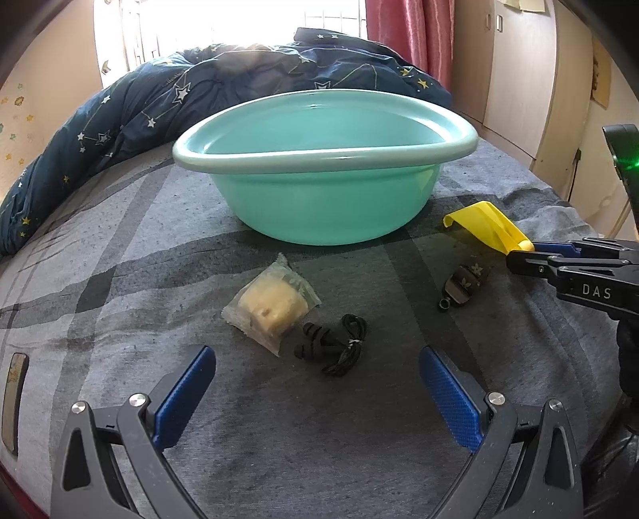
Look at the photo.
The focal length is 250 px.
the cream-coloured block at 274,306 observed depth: 14.4 cm
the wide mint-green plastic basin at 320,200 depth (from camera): 13.9 cm
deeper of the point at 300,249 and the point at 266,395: the point at 300,249
